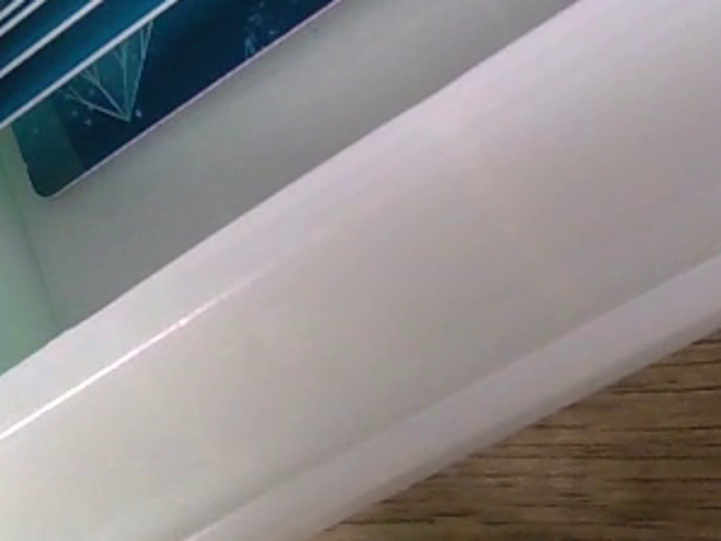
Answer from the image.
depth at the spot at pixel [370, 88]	118 millimetres
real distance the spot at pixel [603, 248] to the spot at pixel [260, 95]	68 millimetres
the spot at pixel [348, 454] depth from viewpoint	75 millimetres
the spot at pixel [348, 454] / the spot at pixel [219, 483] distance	11 millimetres
